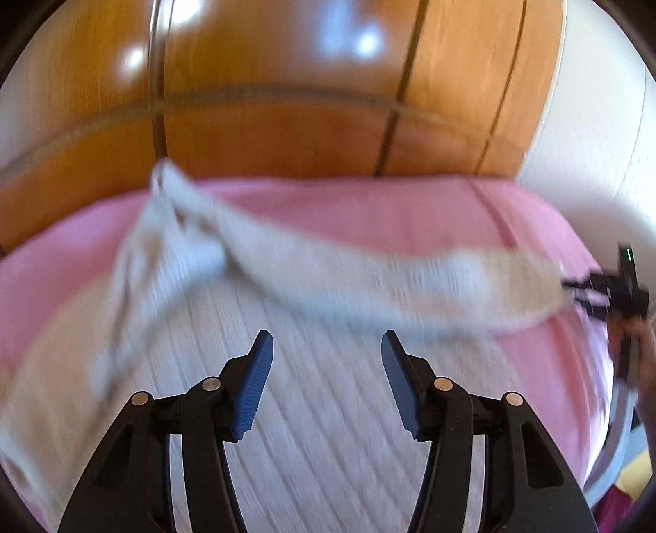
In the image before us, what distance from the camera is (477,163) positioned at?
0.58 meters

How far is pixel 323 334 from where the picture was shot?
193 millimetres

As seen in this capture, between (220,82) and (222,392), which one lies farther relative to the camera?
(220,82)

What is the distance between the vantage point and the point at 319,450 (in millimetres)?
137

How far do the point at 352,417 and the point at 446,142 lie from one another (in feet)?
1.94

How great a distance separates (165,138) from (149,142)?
24 mm

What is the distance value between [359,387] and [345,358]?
0.03 meters

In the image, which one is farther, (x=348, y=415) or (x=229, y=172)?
(x=229, y=172)

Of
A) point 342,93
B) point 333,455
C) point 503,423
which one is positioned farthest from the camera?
point 342,93

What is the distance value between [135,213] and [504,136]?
89.4cm

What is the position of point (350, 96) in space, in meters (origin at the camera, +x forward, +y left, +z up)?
(0.343, -0.037, 0.291)

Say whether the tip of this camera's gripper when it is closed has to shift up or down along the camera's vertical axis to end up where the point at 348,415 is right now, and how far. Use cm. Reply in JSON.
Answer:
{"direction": "down", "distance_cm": 6.5}

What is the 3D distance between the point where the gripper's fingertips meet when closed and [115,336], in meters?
0.16

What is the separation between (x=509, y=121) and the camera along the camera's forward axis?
51.0 centimetres

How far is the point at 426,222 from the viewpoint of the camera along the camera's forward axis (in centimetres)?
32.3

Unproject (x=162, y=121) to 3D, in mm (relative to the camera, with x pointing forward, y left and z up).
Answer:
(242, 225, 205)

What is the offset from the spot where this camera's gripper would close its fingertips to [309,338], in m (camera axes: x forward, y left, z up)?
(0.058, 0.014, -0.015)

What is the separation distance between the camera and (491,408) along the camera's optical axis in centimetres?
6.0

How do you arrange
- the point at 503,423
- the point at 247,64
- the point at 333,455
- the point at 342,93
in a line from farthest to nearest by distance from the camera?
the point at 342,93, the point at 247,64, the point at 333,455, the point at 503,423

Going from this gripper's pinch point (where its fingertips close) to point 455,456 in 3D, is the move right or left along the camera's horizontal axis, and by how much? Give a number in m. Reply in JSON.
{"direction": "right", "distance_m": 0.030}

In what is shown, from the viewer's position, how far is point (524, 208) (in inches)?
17.58

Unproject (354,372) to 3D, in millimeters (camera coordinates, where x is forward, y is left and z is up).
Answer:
(178, -20, -74)

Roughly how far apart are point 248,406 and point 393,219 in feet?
0.94

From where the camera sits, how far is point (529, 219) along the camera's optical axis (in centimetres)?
41.7

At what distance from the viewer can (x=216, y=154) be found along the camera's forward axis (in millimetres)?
319

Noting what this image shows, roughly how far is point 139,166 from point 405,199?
1.293ft
